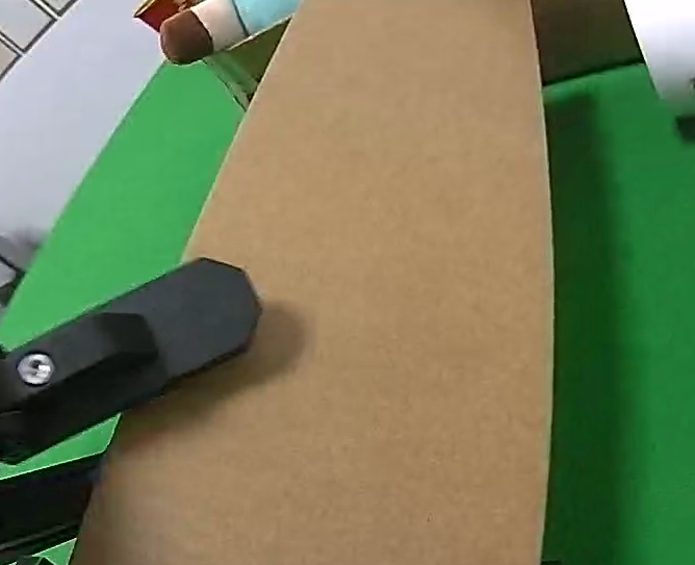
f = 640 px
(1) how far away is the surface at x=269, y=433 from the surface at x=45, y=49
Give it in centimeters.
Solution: It's about 206.7 cm.
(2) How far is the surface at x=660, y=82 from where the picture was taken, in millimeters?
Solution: Roughly 179 mm.
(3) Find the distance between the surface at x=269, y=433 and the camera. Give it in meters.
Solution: Depth: 0.109 m.
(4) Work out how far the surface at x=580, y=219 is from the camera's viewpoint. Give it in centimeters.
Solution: Approximately 21.0 cm.
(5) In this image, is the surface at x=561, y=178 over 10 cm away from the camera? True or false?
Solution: True
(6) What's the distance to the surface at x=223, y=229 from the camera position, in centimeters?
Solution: Close to 13.7 cm.
